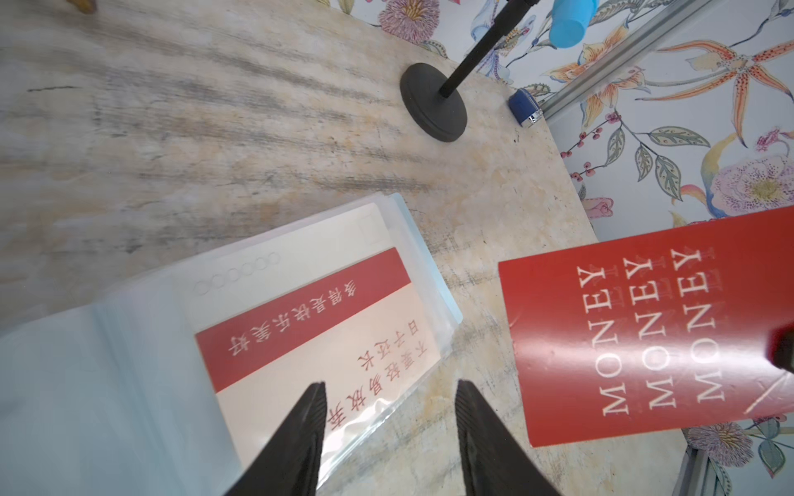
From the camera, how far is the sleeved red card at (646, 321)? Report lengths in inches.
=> It's 5.2 in away.
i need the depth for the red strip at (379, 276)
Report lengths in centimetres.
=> The camera is 21.3 cm from the red strip at (379, 276).
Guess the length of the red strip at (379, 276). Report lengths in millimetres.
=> Estimated 140 mm.
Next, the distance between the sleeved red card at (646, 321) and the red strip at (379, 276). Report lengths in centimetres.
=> approx 15.4 cm
